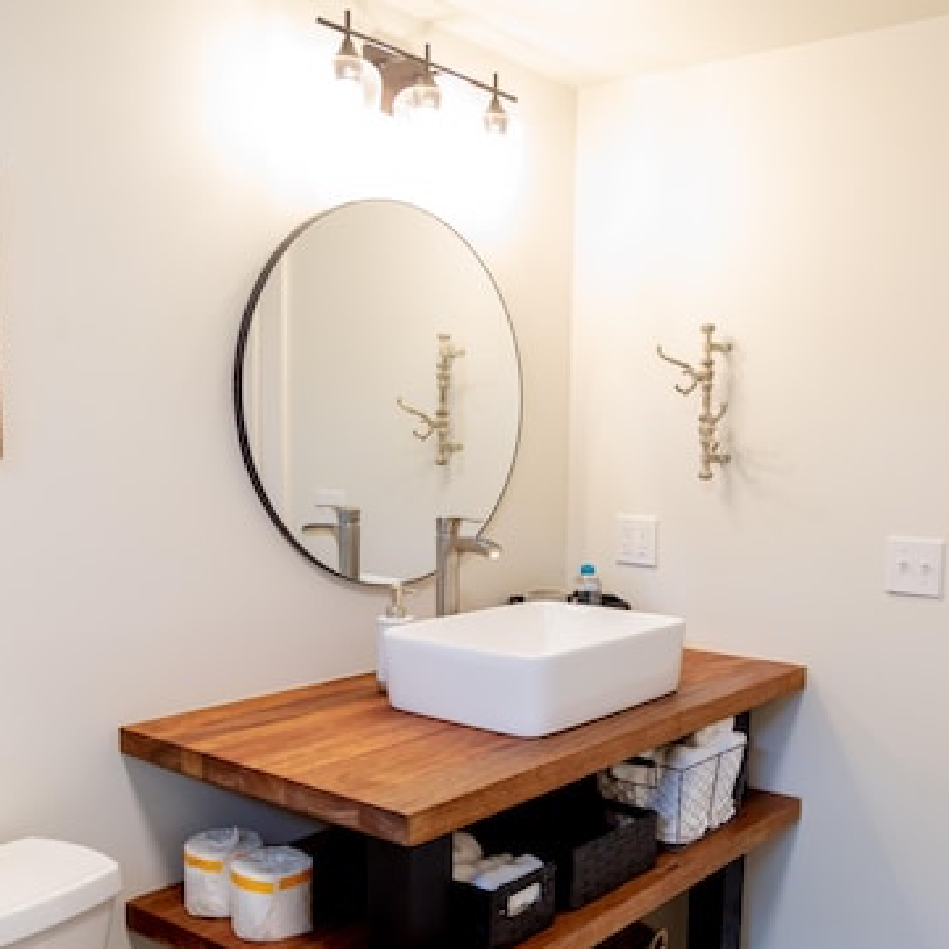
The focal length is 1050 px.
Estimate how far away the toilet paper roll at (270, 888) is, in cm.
158.7
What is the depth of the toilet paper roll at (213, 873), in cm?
165.7
